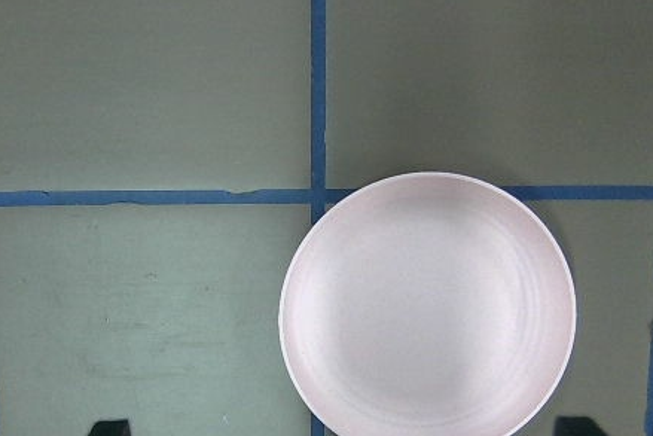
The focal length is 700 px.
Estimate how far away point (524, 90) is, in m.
0.458
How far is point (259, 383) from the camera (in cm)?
49.4
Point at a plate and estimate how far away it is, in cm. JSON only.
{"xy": [429, 307], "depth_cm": 47.9}
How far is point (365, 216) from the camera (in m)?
0.461
